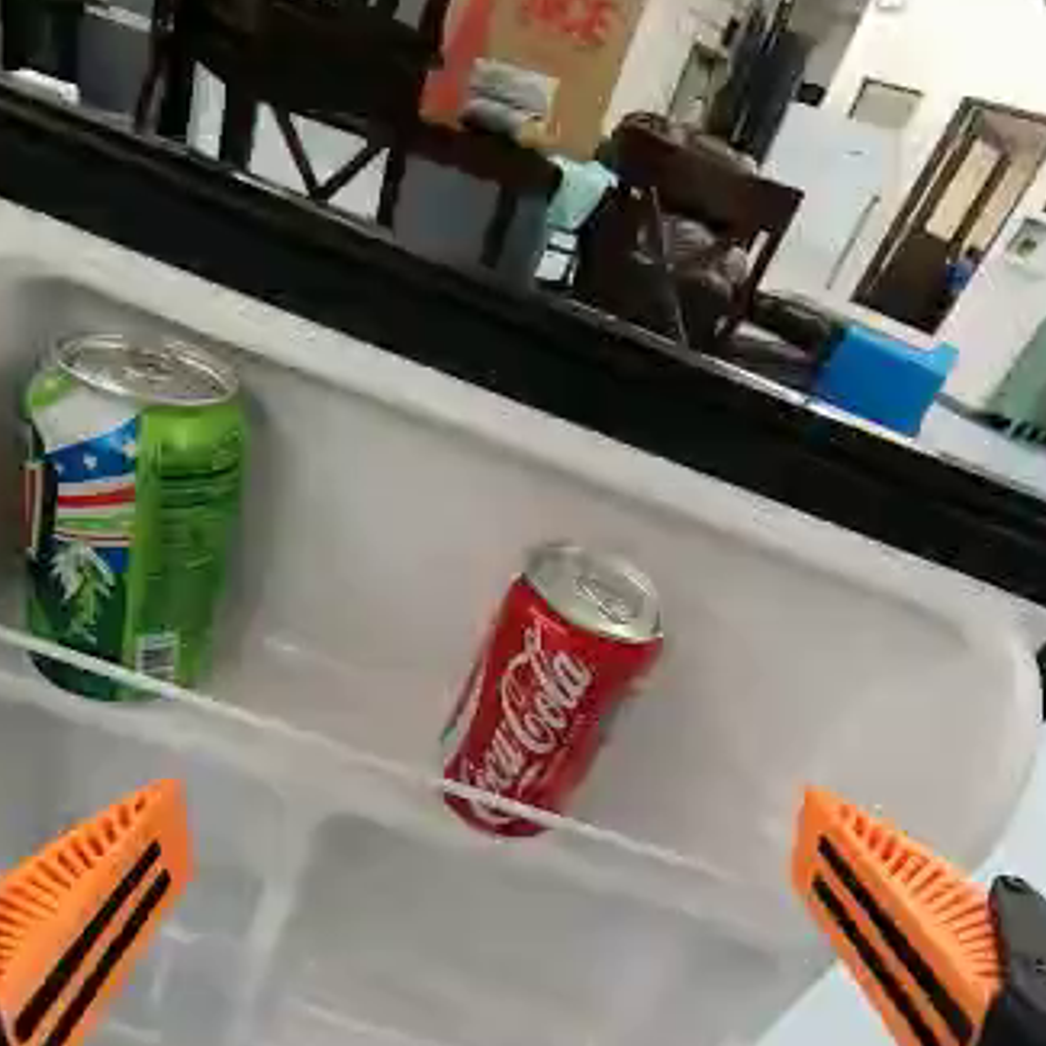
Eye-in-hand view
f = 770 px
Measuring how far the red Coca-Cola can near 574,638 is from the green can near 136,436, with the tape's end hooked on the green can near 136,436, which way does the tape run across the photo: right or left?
right
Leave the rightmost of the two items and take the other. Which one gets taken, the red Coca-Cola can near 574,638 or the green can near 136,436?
the green can
